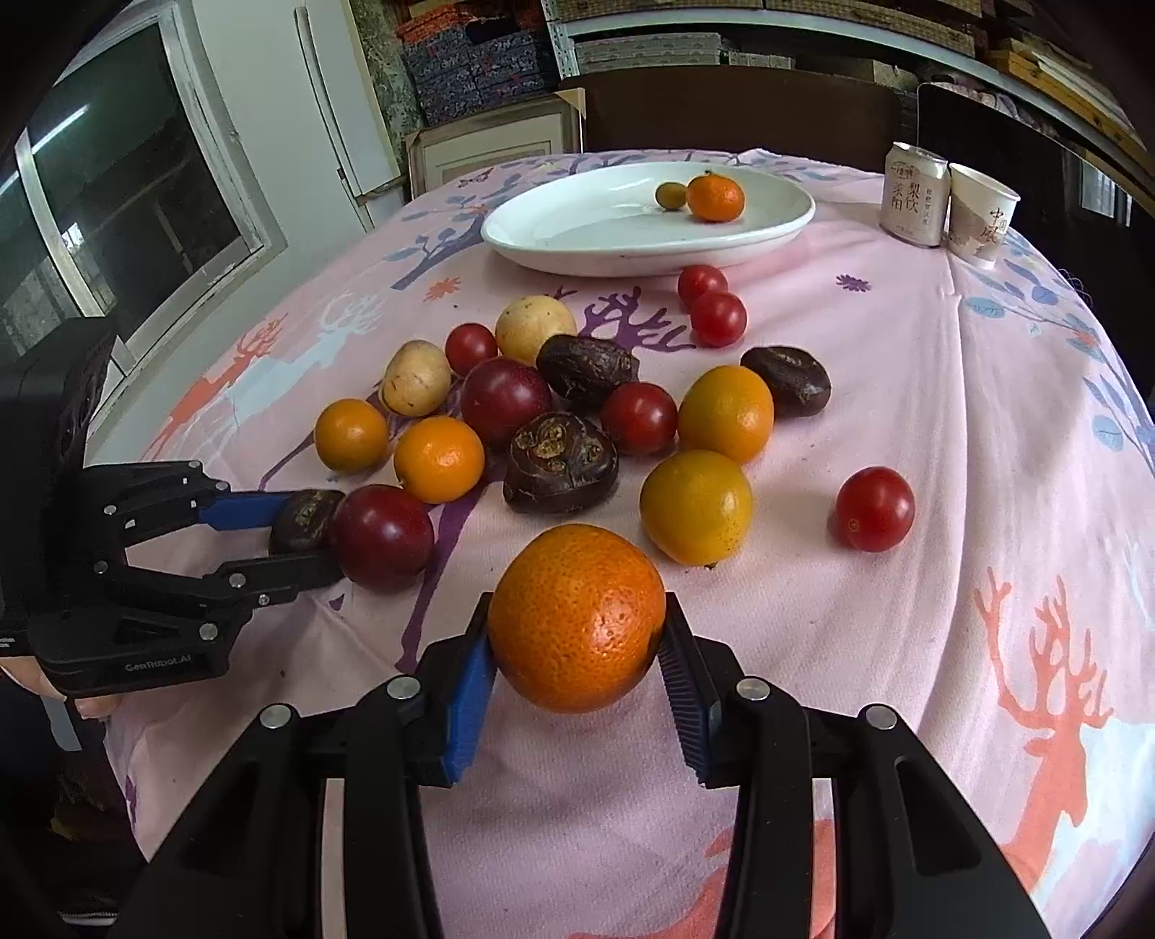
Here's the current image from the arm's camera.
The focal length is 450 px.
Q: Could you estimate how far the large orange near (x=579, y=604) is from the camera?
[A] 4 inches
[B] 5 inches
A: [A]
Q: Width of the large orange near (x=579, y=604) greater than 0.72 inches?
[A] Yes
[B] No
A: [A]
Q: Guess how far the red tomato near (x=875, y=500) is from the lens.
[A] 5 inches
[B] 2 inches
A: [A]
